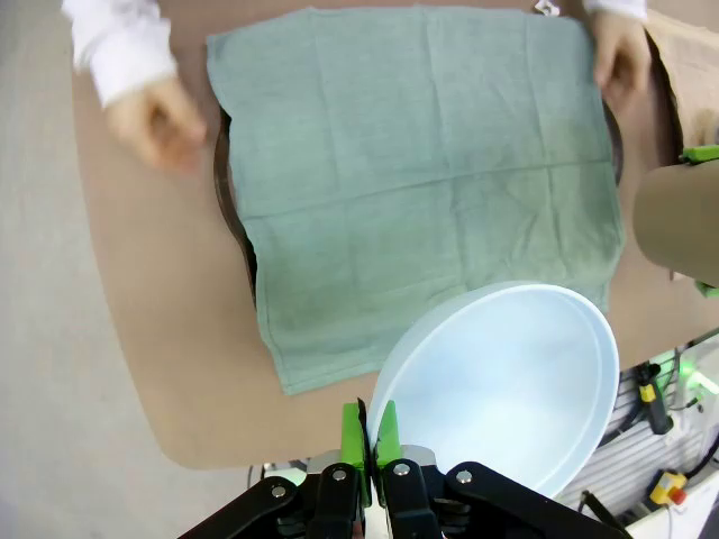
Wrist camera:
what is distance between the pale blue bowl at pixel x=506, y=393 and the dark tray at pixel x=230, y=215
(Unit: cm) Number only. 30.0
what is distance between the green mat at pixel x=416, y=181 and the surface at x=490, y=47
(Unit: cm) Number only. 17.9
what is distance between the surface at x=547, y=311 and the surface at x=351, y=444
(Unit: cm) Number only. 9.1
